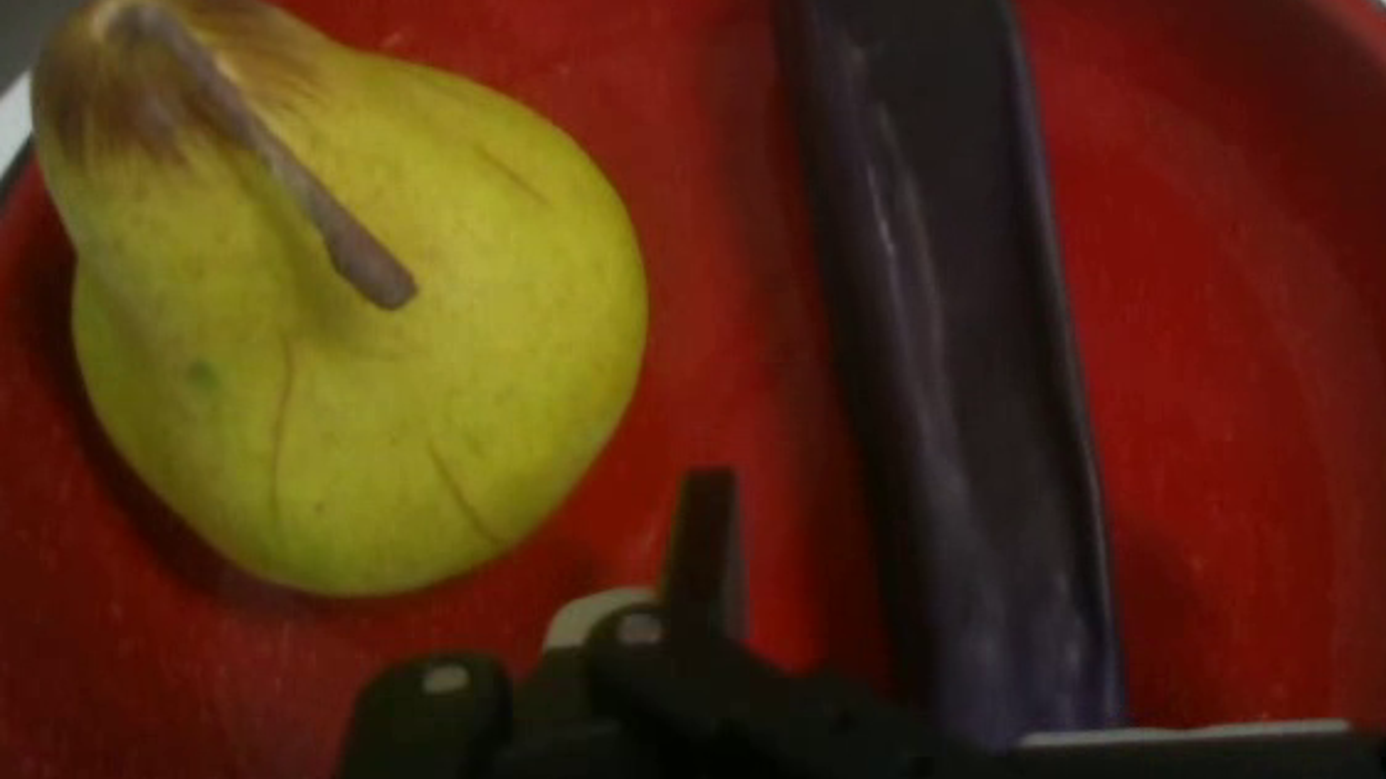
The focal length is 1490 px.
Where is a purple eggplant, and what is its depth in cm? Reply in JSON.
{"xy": [953, 368], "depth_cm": 21.4}
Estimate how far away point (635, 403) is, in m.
0.246
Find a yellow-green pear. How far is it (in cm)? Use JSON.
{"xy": [334, 319], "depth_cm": 17.4}
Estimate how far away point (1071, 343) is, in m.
0.218
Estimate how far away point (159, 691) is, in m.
0.218
